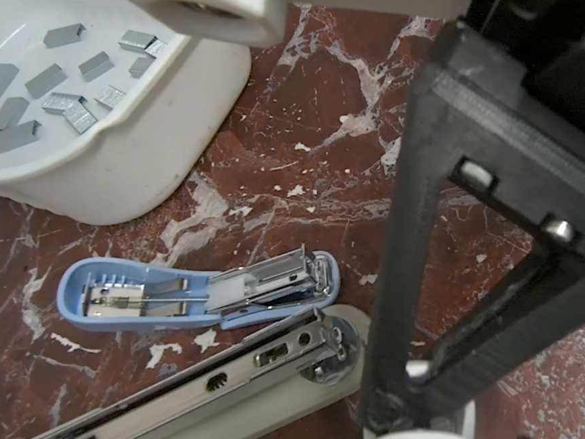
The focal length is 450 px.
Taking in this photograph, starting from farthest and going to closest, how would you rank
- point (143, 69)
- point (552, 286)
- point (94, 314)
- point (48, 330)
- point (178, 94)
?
point (143, 69) > point (48, 330) > point (178, 94) > point (94, 314) > point (552, 286)

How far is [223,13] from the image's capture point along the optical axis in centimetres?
11.8

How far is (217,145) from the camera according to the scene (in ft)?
0.990

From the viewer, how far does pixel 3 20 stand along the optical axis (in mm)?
415

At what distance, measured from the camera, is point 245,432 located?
20.6 centimetres

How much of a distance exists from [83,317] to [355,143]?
146mm

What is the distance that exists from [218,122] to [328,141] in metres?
0.068

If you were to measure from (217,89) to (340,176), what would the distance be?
3.42 inches

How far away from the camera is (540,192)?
0.083 meters

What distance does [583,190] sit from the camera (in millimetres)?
79

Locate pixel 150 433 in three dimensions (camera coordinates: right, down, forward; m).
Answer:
(-0.051, 0.078, 0.206)

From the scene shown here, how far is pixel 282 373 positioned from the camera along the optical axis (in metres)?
0.194

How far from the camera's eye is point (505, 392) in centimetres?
17.3

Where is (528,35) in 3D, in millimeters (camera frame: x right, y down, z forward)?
(46, -34, 80)

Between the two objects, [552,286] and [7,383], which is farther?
[7,383]

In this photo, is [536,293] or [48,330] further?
[48,330]

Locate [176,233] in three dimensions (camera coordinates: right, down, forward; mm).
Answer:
(-58, 7, 282)

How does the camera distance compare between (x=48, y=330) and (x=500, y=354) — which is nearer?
(x=500, y=354)

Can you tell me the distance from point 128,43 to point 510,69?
338 millimetres

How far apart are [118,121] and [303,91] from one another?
4.31 inches

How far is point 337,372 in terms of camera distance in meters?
0.199

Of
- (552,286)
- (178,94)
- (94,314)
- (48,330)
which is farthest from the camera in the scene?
(48,330)

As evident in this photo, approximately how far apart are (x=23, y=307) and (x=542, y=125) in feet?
0.950
